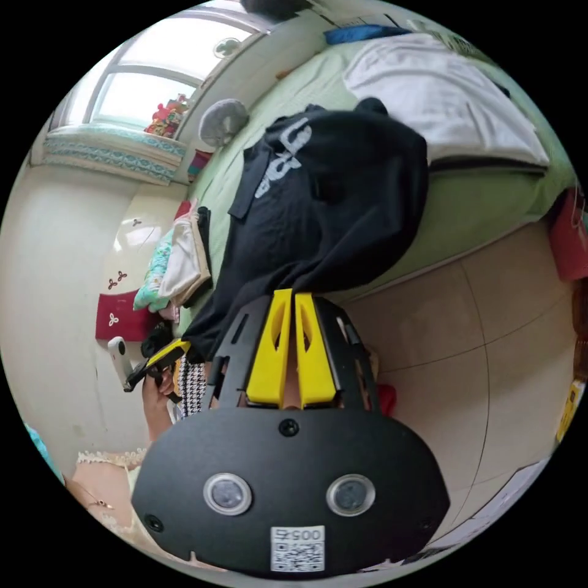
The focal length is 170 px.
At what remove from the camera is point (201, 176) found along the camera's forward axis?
116.1cm

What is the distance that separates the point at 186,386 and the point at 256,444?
93.0 centimetres

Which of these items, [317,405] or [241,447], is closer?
[241,447]

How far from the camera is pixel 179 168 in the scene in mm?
1162

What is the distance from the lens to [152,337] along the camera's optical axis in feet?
2.460

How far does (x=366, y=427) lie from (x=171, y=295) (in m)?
0.700

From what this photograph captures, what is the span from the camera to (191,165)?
1.179 m

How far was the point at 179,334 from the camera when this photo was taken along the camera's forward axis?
761 millimetres

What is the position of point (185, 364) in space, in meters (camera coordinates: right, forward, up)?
(-0.548, 0.712, -0.335)

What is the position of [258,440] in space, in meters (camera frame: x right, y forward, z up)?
(-0.011, 0.040, -0.043)

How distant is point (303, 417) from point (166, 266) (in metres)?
1.021

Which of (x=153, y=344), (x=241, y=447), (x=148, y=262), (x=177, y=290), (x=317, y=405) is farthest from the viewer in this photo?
(x=148, y=262)

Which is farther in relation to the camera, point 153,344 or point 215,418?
point 153,344

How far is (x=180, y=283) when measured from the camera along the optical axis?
0.539 m

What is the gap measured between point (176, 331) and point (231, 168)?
34.08 inches

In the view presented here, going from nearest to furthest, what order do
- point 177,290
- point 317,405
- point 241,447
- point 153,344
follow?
point 241,447 → point 317,405 → point 177,290 → point 153,344

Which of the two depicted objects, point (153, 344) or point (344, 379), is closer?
point (344, 379)

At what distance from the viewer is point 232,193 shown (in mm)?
502

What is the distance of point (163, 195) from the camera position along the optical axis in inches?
46.61

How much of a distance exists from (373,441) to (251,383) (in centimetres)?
5.0

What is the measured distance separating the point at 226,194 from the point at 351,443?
71.3cm

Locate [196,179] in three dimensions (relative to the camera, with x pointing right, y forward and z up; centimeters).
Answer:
(-98.0, 128.0, 115.8)

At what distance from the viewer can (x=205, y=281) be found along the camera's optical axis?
1.793 ft
